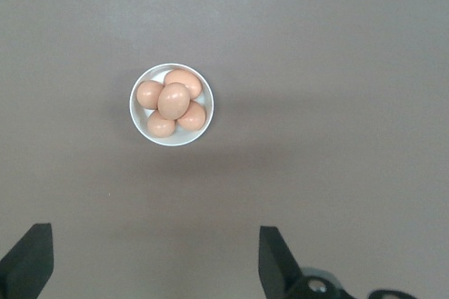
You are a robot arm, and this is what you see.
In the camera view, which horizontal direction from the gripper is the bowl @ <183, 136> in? Right
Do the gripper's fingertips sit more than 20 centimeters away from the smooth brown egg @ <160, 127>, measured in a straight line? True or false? True
